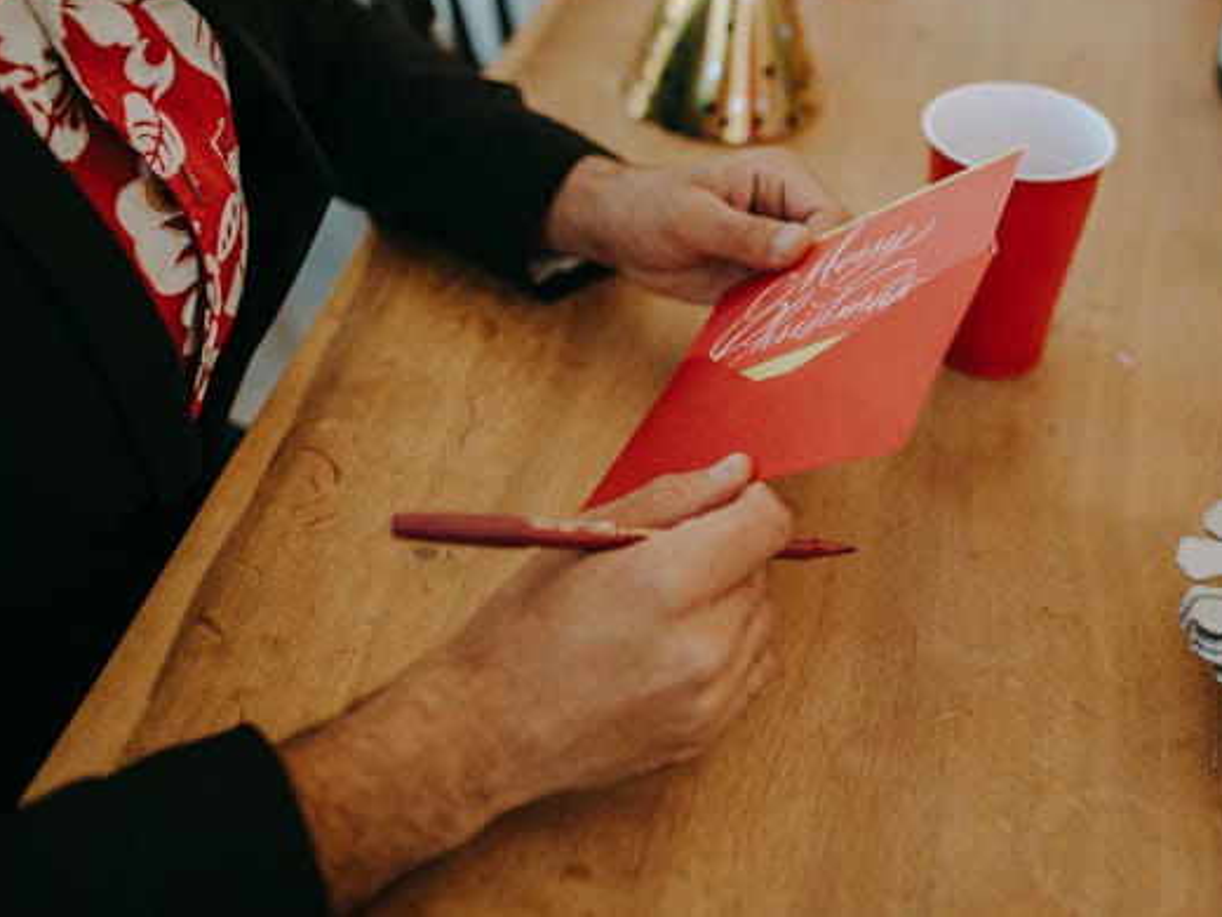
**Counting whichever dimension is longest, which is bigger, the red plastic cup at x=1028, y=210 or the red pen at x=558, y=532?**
Comparing the red plastic cup at x=1028, y=210 with the red pen at x=558, y=532 by longest dimension, the larger is the red pen.

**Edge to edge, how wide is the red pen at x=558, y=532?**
The real-world width of the red pen at x=558, y=532 is close to 9 mm.

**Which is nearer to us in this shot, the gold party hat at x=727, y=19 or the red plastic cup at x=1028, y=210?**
Comparing how far the gold party hat at x=727, y=19 and the red plastic cup at x=1028, y=210 are from the camera, the nearer is the red plastic cup.

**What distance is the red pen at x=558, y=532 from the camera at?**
The camera's distance to the red pen at x=558, y=532 comes out to 517 mm.

